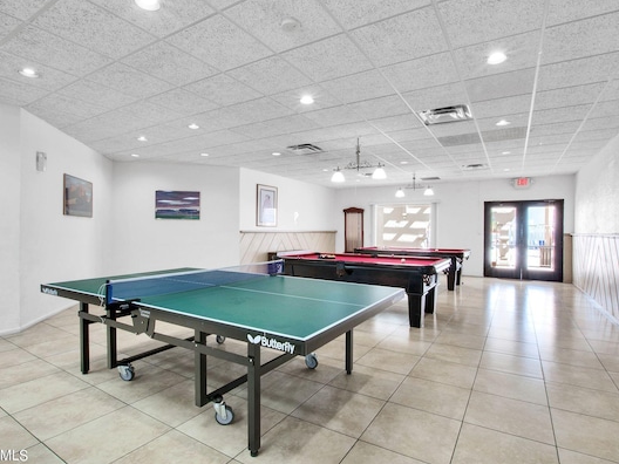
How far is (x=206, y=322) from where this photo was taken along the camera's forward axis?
199 centimetres

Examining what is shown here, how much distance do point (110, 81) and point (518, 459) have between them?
456 cm

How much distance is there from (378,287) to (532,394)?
1473mm

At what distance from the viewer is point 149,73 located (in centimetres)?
327

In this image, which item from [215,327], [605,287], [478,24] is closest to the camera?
[215,327]

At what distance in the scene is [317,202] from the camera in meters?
11.4

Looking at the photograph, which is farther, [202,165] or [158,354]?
[202,165]

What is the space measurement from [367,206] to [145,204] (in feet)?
23.2

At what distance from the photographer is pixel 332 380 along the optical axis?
117 inches

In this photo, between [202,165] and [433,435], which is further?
[202,165]

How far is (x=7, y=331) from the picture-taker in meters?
4.26

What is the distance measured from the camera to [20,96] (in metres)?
3.92

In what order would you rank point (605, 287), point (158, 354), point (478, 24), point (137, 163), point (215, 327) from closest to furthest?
point (215, 327), point (478, 24), point (158, 354), point (605, 287), point (137, 163)

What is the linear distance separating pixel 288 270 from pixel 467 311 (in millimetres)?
3027

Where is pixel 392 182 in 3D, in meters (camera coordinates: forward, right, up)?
(10.29, 2.55, 1.54)

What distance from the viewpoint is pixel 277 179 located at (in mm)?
9426

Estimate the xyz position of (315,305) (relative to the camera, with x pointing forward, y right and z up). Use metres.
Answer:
(2.35, 0.05, -0.51)

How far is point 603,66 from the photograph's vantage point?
9.55 feet

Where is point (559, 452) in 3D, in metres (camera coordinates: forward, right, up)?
(1.96, 1.48, -1.30)

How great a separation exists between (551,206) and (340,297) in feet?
29.8

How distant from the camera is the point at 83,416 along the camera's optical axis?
242 centimetres

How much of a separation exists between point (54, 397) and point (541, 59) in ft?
15.9

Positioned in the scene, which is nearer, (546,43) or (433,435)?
(433,435)
